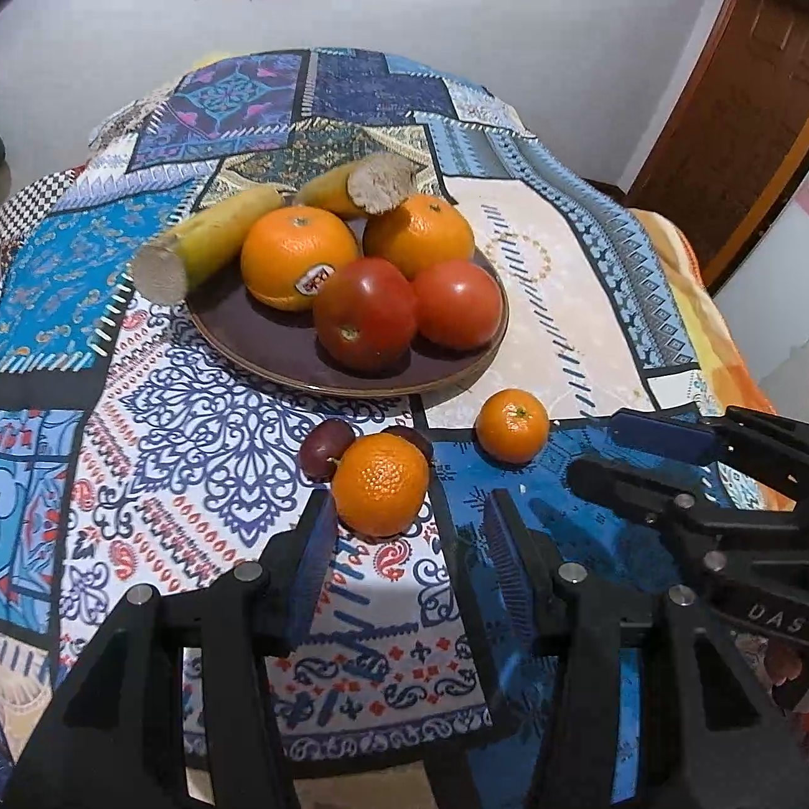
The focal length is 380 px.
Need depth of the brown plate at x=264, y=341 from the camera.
I'd say 17.5 cm.
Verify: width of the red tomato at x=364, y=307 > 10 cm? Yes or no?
no
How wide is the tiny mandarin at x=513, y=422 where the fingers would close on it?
It's about 3.4 cm across.
